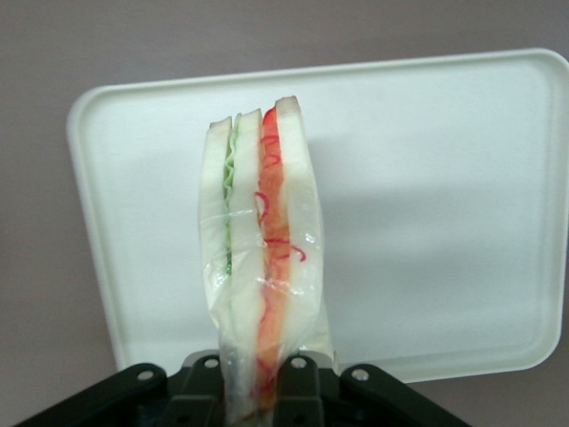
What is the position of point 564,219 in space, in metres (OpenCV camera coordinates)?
(0.233, 0.005, 0.300)

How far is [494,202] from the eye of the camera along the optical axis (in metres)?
0.30

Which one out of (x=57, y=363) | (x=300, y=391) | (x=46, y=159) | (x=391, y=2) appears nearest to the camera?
(x=300, y=391)

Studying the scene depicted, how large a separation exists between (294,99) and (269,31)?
121mm

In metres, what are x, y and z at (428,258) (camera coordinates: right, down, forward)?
(0.120, 0.037, 0.305)

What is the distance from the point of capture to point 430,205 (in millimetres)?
296

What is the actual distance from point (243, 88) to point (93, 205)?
0.490 feet

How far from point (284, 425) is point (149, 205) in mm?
242

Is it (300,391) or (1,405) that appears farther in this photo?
(1,405)

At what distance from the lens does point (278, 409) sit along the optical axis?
0.292ft

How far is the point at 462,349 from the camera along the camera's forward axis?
0.32 meters

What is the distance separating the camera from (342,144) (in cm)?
28.6

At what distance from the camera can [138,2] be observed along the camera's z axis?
26.7 cm

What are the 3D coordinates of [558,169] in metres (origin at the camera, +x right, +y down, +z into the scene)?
(0.221, -0.035, 0.291)

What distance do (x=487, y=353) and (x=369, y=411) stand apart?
0.28 m

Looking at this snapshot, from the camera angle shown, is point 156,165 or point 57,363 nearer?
point 156,165

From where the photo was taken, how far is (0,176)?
0.953 feet

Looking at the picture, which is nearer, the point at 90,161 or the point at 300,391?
the point at 300,391

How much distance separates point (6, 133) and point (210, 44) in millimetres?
169

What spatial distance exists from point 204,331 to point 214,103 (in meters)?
0.19

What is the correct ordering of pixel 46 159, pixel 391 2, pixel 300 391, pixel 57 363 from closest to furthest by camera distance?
pixel 300 391 < pixel 391 2 < pixel 46 159 < pixel 57 363

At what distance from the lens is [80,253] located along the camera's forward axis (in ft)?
1.00

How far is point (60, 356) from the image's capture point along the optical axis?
0.32 m
